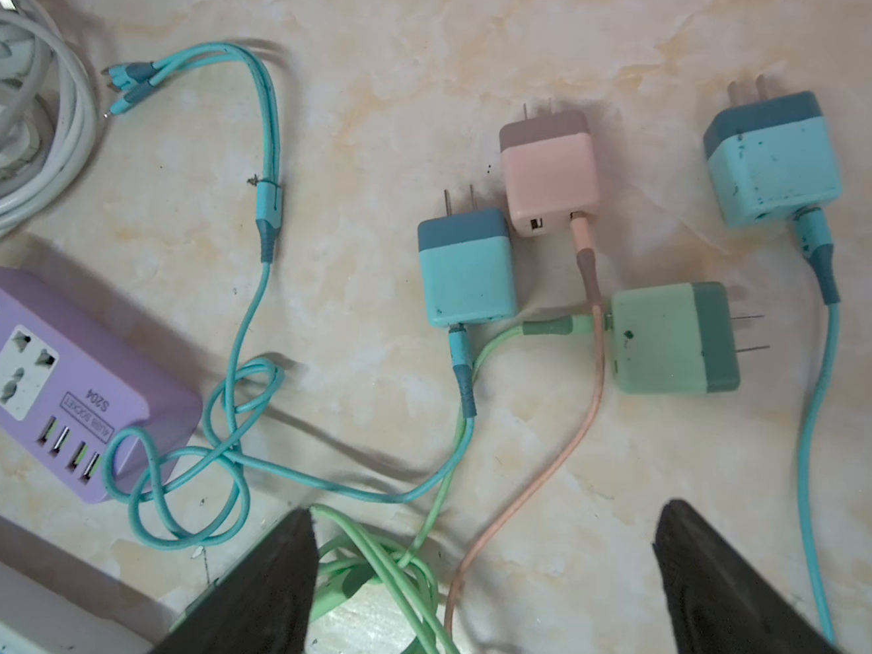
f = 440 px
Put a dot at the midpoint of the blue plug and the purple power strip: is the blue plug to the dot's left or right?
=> Right.
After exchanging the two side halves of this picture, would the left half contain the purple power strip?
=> No.
